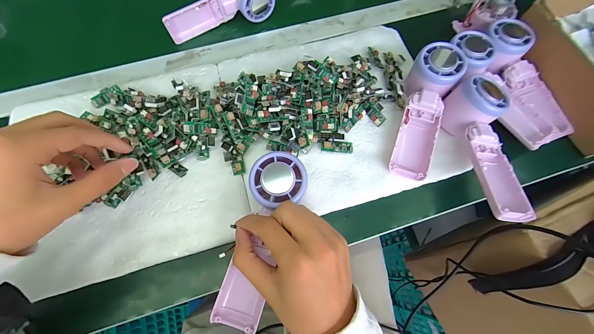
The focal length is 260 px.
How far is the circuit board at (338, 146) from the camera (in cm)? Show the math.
Edges: (321, 144), (352, 147)
Actual span ≈ 3.9 cm
Apparent span = √((352 − 321)² + (147 − 144)²) = 31 px
Distance from the camera = focal length × actual span ÷ apparent span = 260 × 3.9 ÷ 31 = 32.7 cm
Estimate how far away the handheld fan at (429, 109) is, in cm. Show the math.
Edges: (447, 42), (398, 175)
Actual span ≈ 16.8 cm
Apparent span = √((447 − 398)² + (175 − 42)²) = 142 px
Distance from the camera = focal length × actual span ÷ apparent span = 260 × 16.8 ÷ 142 = 30.8 cm
